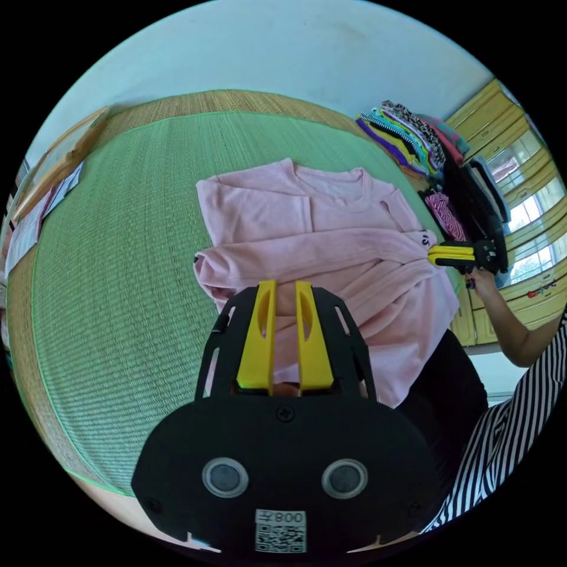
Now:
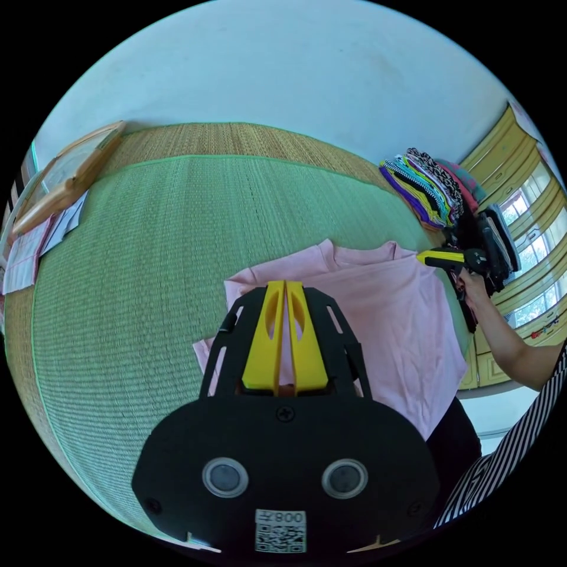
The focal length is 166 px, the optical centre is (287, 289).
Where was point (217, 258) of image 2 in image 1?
[191, 176]
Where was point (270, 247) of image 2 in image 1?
[236, 166]
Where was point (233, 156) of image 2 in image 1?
[207, 114]
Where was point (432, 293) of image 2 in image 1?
[409, 218]
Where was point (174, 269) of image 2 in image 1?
[157, 186]
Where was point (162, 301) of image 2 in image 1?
[146, 208]
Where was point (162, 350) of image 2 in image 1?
[142, 241]
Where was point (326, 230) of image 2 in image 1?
[290, 155]
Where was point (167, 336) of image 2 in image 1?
[147, 230]
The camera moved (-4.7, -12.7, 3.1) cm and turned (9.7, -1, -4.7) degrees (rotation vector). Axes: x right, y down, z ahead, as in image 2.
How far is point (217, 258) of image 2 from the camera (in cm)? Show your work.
Match in image 1: (191, 176)
Lens distortion: too large to triangulate
Estimated depth ~ 22.6 cm
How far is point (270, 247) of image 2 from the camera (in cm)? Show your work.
Match in image 1: (236, 166)
Lens distortion: too large to triangulate
Estimated depth ~ 26.4 cm
